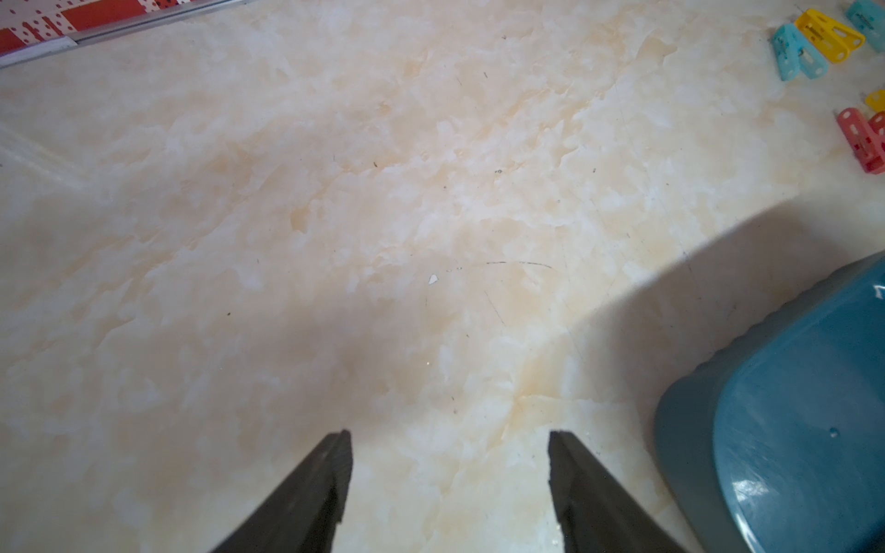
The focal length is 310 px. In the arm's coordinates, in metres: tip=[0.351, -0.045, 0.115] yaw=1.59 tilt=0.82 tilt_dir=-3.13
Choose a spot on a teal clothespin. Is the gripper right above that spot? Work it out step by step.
Teal clothespin: pixel (797, 54)
Spot straight below the gripper: (445, 421)
Offset right in the image ≈ 0.320 m
Offset up in the image ≈ 0.283 m
Image right, in the arm's axes = (cos(yaw), sin(yaw)) = (cos(1.59), sin(1.59)) = (-0.019, 1.000)
Image up, in the arm's axes = (-sin(yaw), cos(yaw)) = (-1.000, -0.019)
Move = offset right × image right + offset up × image up = 0.320 × (-0.019, 1.000) + 0.283 × (-1.000, -0.019) = (-0.289, 0.315) m
Target = tip + move = (0.351, -0.045) + (-0.289, 0.315) = (0.062, 0.270) m
Length of the move = √((-0.289)² + 0.315²) = 0.427 m
Lined up (within 0.02 m)? 0.427 ≥ 0.02, so no
